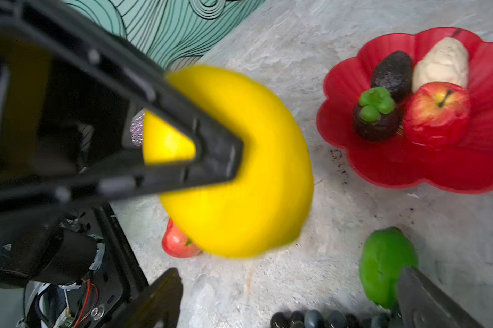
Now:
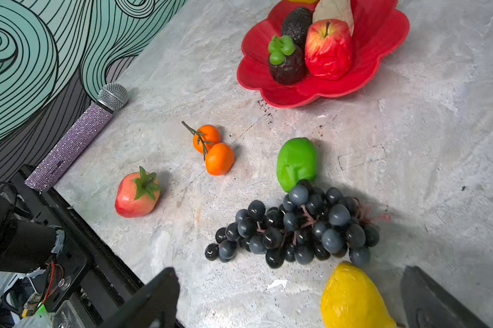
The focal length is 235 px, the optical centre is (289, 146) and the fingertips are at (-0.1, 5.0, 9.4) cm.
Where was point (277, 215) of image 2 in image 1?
out of view
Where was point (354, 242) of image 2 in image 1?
out of view
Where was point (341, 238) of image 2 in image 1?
out of view
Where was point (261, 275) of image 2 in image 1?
out of view
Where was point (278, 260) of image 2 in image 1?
out of view
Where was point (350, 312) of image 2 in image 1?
out of view
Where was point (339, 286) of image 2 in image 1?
out of view
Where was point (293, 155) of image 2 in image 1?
[390, 261]
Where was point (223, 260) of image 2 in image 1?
out of view
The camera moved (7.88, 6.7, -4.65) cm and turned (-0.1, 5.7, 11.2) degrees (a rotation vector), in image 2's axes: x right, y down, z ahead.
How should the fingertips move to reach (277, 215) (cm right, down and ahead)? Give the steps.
In image 1: out of view, so can't triangulate
Estimated depth ≈ 23.8 cm
Right of the camera ≈ -1.1 cm
Down from the camera ≈ 6.6 cm
Offset = (right, down, depth) - fingertips = (-1.1, 6.6, 23.8) - (-0.1, 5.0, 9.4) = (-1.0, 1.6, 14.4) cm
Is that point where the fingertips would close? no
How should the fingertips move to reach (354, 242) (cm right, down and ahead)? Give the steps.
In image 1: out of view, so can't triangulate
Estimated depth ≈ 19.0 cm
Right of the camera ≈ 5.3 cm
Down from the camera ≈ 7.3 cm
Offset = (right, down, depth) - fingertips = (5.3, 7.3, 19.0) - (-0.1, 5.0, 9.4) = (5.4, 2.3, 9.6) cm
Is that point where the fingertips would close? no
